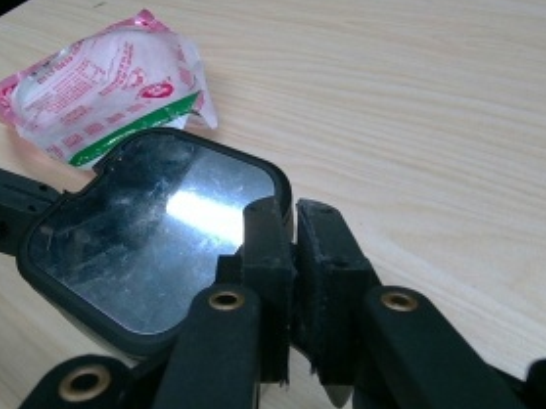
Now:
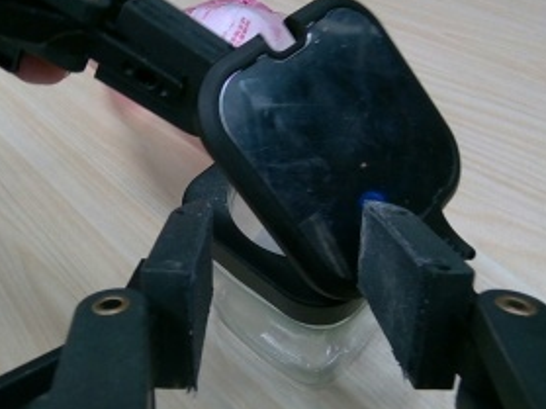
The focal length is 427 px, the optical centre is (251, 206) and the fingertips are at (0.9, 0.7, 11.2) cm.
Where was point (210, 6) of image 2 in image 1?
[97, 36]
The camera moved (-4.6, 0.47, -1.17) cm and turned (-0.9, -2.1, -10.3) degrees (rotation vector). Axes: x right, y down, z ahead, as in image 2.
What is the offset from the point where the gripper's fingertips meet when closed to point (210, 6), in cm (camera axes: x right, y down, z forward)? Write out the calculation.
Same point in image 1: (97, 36)
Lens distortion: small
Corrected for the turn = (97, 36) rotated by (0.9, 2.1, 10.3) degrees = (147, 7)
Disparity in x = 147 − 210 = -63 px
Pixels from centre = 147 − 251 = -104 px
Depth = (focal length × move right − pixels from centre × move ahead) ÷ disparity = (427 × (-4.6) − (-104) × (-1.17)) ÷ (-63) = (-1964.2 − 121.68) ÷ (-63) = -2085.88 ÷ (-63) = 33.1 cm
Right of the camera = (x − centre x) × depth ÷ focal length = (210 − 251) × 33.1 ÷ 427 = -3.2 cm
Down from the camera = (y − centre y) × depth ÷ focal length = (6 − 206) × 33.1 ÷ 427 = -15.5 cm
From the fingertips = (right, down, depth) − fingertips = (-3.2, -15.5, 33.1) − (0.9, 0.7, 11.2) = (-4.1, -16.2, 21.9) cm
If I closed now, would that point be between the fingertips? no
